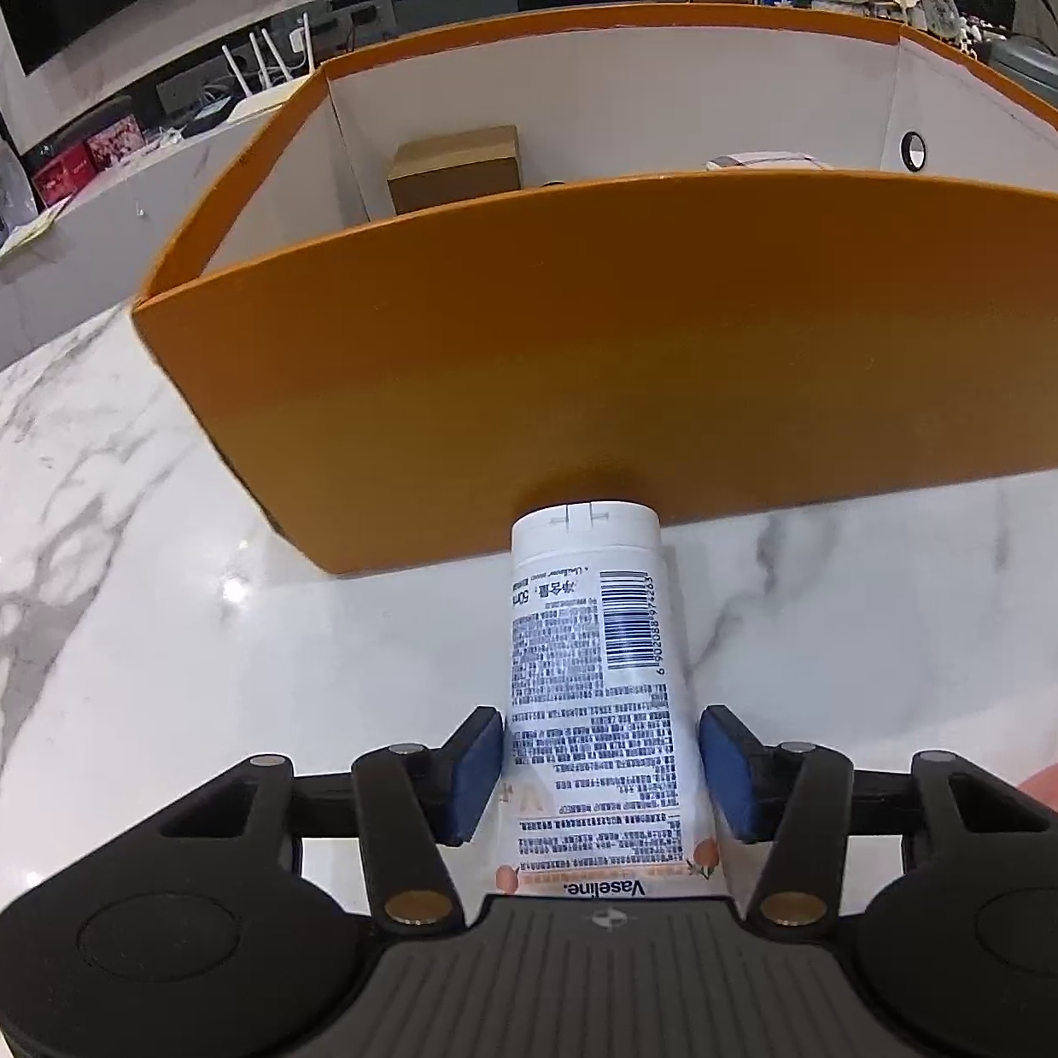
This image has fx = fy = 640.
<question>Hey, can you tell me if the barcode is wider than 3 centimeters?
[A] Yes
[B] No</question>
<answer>B</answer>
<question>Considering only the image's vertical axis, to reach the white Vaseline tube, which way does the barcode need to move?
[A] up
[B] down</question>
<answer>B</answer>
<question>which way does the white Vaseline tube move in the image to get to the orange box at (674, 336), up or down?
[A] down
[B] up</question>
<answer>B</answer>
